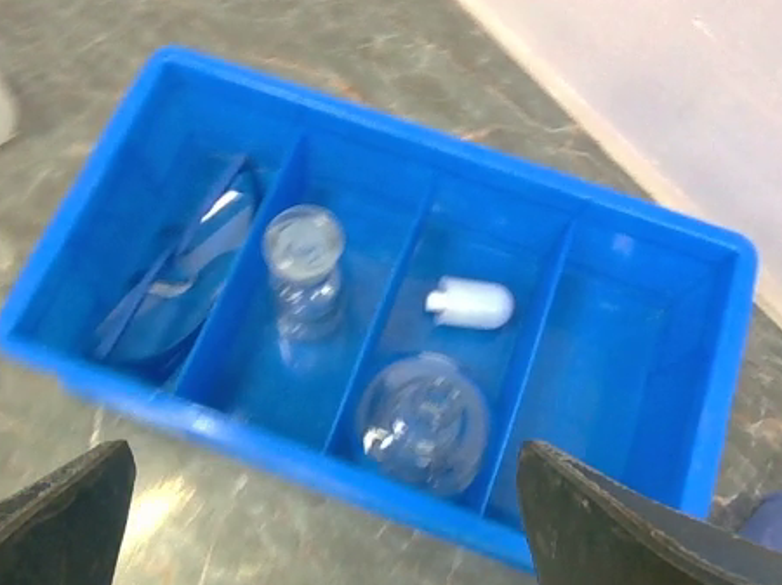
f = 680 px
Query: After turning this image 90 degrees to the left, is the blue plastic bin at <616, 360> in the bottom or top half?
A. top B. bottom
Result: A
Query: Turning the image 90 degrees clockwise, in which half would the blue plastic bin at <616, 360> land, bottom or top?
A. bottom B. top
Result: A
